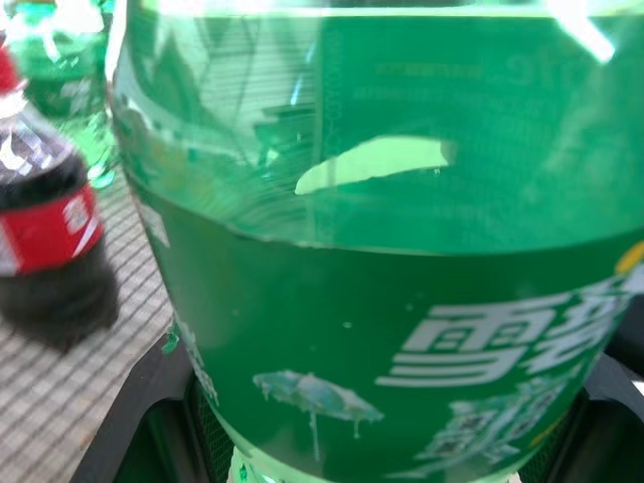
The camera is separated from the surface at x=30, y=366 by 221 millimeters.
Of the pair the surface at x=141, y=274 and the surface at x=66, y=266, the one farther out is the surface at x=141, y=274.
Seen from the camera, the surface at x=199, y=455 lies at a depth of 67 millimeters.
